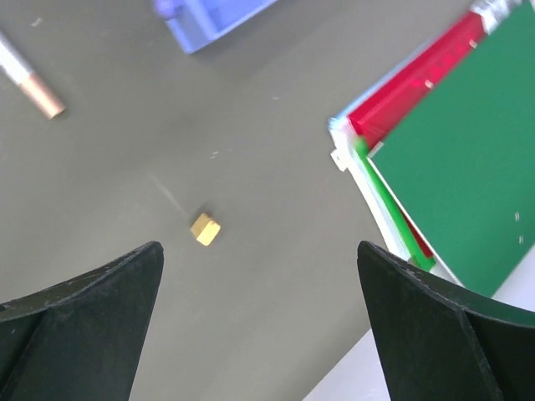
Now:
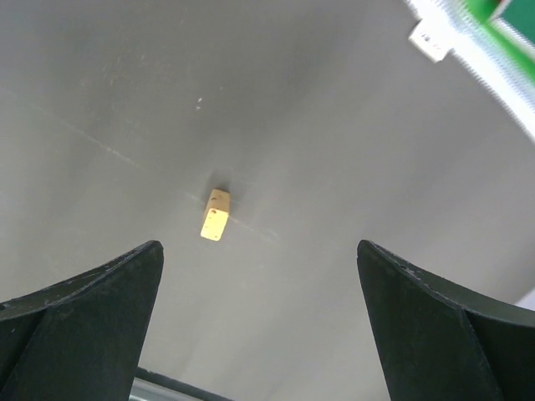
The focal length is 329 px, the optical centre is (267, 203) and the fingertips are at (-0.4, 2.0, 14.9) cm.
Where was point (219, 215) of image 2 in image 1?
[214, 227]
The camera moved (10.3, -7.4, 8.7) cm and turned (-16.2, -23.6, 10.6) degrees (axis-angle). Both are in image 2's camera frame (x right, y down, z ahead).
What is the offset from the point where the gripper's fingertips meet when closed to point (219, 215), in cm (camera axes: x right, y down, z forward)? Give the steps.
In image 1: (214, 227)
Lens distortion: small
With the camera's turn undone = (214, 227) rotated by (16.2, 23.6, -10.6) degrees = (349, 128)
Disparity in x = 349 - 219 = 130 px
Pixels from centre = 349 - 267 = 82 px
Depth = (focal length * move right - pixels from centre * move ahead) / disparity = (329 * 10.3 - 82 * 8.7) / 130 = (3388.7 - 713.4) / 130 = 2675.3 / 130 = 20.6 cm
Right of the camera = (x - centre x) * depth / focal length = (219 - 267) * 20.6 / 329 = -3.0 cm
Down from the camera = (y - centre y) * depth / focal length = (215 - 203) * 20.6 / 329 = 0.8 cm
From the fingertips = (right, down, depth) - fingertips = (-3.0, 0.8, 20.6) - (-0.4, 2.0, 14.9) = (-2.6, -1.2, 5.7) cm
Between the fingers? no
